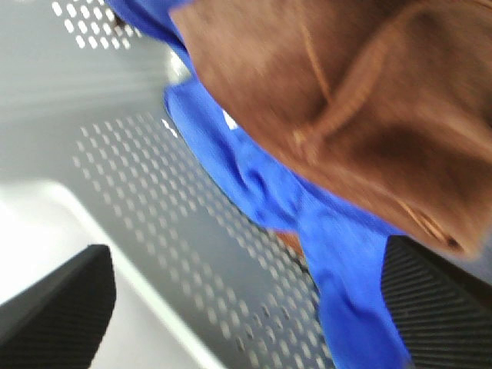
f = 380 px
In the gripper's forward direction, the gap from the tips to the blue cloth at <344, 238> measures 0.100 meters.
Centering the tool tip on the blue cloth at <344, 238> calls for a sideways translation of 0.063 meters to the right.
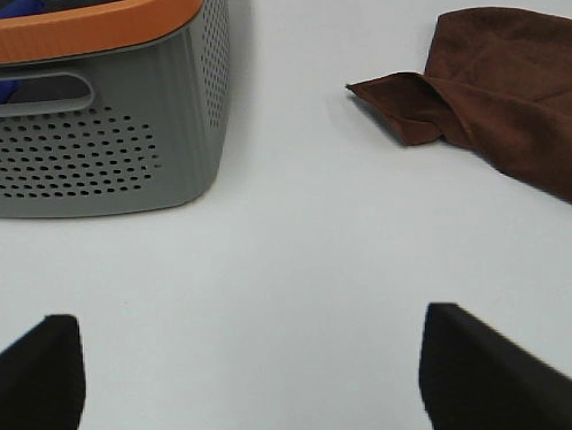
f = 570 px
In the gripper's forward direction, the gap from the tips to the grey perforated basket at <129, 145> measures 0.298 meters.
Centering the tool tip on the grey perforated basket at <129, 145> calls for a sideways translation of 0.080 meters to the left.
